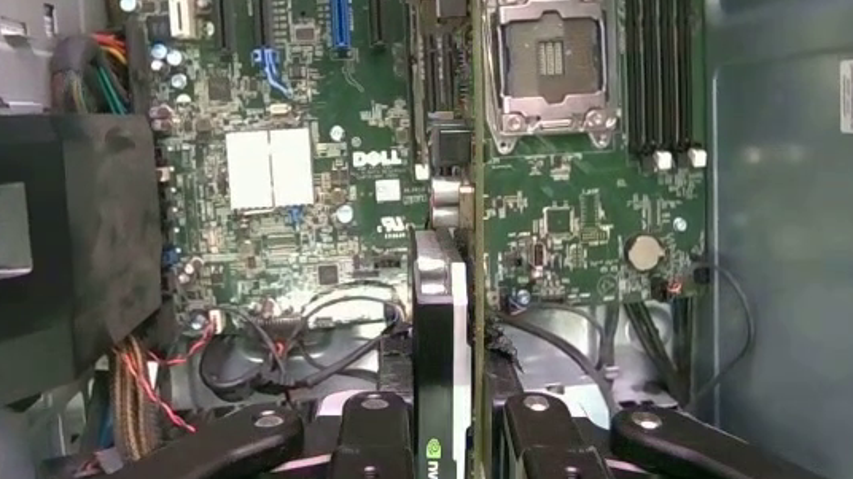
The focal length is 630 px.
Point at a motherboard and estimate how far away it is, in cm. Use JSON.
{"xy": [306, 174], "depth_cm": 33.8}
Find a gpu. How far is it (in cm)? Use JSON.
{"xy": [446, 301], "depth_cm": 13.1}
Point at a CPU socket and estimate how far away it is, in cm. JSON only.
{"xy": [551, 59], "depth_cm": 34.9}
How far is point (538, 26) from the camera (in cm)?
34.6
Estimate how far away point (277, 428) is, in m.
0.095
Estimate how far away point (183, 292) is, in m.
0.343
